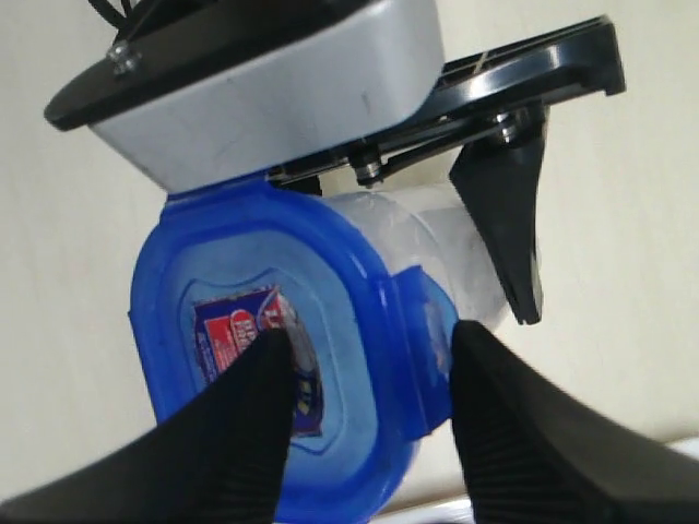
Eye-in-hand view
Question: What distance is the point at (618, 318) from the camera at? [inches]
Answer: 11.6 in

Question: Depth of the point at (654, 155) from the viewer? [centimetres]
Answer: 29.2 cm

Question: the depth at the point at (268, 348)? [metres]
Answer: 0.104 m

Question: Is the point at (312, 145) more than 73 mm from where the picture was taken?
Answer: yes

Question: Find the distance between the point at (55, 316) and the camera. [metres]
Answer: 0.277 m

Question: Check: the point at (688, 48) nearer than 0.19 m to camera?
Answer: no

